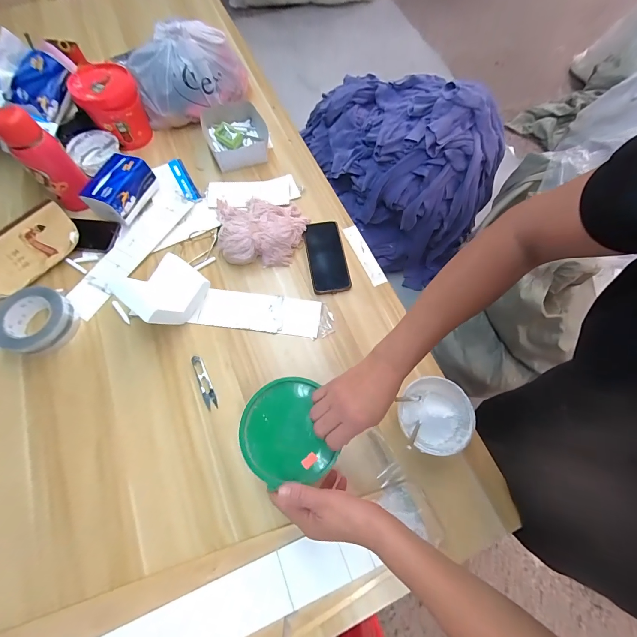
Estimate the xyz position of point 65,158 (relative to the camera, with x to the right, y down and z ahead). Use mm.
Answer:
(-526, -332, 647)

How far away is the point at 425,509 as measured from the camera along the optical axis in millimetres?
489

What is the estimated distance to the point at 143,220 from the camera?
2.288ft

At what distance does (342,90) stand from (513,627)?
1597 mm

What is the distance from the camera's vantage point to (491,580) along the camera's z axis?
1.11 metres

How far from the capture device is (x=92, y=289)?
0.63 metres

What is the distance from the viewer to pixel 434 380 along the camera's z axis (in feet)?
1.63

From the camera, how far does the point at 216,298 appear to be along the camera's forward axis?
62.9cm

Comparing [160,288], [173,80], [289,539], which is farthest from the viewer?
[173,80]

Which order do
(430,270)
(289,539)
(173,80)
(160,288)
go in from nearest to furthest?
(289,539)
(160,288)
(173,80)
(430,270)

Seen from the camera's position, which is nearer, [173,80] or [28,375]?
[28,375]

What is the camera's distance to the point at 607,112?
5.320 ft

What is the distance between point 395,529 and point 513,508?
29.1 centimetres

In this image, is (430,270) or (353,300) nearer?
(353,300)

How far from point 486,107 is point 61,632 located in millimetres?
1595

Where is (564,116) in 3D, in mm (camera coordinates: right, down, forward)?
(1457, -1198, 1846)

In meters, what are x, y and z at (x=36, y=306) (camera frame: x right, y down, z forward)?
(-0.546, -0.023, 0.603)

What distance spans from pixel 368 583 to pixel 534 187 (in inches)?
48.74

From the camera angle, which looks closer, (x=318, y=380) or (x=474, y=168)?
(x=318, y=380)

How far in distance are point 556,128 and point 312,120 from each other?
1.49 metres

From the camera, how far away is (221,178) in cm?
76.0

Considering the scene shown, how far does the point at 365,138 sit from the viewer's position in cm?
123.9

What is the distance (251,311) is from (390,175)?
2.814 feet
